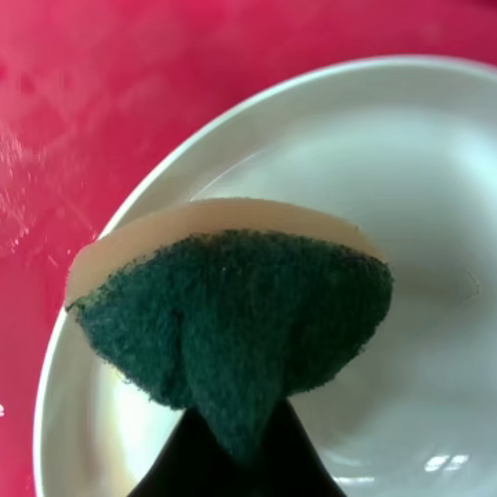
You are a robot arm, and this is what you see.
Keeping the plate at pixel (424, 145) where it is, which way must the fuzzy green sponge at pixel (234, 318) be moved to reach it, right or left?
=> right
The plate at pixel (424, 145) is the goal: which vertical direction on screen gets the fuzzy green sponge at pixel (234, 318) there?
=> up
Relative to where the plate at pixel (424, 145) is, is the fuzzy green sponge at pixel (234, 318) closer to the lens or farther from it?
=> closer
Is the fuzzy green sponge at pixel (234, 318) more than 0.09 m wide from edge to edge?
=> no
